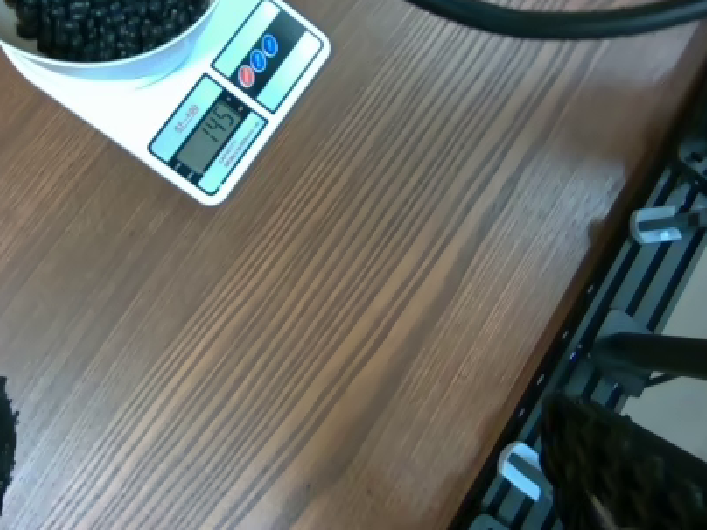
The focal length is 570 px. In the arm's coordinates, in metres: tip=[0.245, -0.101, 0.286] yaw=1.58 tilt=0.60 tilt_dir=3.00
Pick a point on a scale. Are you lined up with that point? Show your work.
Scale: at (210, 128)
Going straight down, the gripper lands at: (241, 325)
Error right in the picture ≈ -0.025 m
Error up in the picture ≈ 0.132 m
Picture right, in the arm's axes = (cos(yaw), sin(yaw)) = (cos(1.58), sin(1.58)) = (-0.009, 1.000)
Picture up, in the arm's axes = (-sin(yaw), cos(yaw)) = (-1.000, -0.009)
Move = error right * picture right + error up * picture up = -0.025 * (-0.009, 1.000) + 0.132 * (-1.000, -0.009) = (-0.132, -0.026) m
Goal = tip + move = (0.245, -0.101) + (-0.132, -0.026) = (0.113, -0.127) m
Distance to move = sqrt((-0.132)^2 + (-0.026)^2) = 0.135 m
Lined up (within 0.02 m)? 0.135 >= 0.02, so no
